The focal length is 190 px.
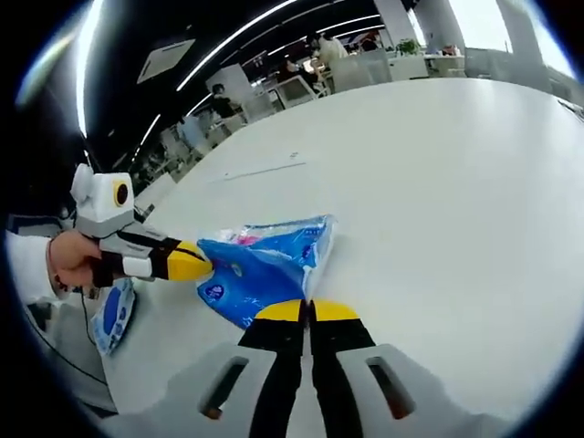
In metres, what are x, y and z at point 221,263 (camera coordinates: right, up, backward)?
(-0.078, -0.048, -0.169)

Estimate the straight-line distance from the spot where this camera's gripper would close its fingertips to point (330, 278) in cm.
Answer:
1.7

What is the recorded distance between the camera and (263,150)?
18.15 inches

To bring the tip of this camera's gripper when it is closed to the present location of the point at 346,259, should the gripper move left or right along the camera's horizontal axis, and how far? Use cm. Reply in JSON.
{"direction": "right", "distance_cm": 2.3}

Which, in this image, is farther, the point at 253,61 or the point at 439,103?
the point at 253,61

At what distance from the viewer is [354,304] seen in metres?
0.118

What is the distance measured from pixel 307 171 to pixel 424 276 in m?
0.215

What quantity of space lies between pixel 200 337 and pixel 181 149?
5.514 m

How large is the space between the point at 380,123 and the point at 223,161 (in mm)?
486

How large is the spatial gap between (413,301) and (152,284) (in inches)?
14.54

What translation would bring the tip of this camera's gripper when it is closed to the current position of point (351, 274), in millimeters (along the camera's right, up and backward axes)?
(25, 10, -8)

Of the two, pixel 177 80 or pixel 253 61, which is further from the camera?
pixel 177 80

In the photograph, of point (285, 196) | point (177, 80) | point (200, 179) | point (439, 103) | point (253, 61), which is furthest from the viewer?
point (177, 80)

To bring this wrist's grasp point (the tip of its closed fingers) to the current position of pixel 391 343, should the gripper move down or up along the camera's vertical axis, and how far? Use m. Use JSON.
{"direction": "down", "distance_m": 0.024}

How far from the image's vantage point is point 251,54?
400.2cm

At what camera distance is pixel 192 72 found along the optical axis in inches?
130.60

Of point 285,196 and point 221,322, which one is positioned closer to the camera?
point 221,322

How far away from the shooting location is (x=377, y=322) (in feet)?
0.333

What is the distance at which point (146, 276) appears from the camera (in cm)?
13.2

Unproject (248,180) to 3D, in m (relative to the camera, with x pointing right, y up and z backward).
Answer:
(-0.103, 0.062, -0.354)

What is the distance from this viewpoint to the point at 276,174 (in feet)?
1.043

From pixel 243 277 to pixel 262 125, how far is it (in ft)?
2.568

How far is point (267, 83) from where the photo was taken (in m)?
2.923

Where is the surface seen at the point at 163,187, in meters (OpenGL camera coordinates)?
(-1.561, 0.284, -1.741)

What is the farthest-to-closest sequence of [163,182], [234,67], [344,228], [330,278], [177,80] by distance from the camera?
[234,67], [177,80], [163,182], [344,228], [330,278]

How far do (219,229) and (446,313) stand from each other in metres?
0.284

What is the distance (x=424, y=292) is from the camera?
10.0 centimetres
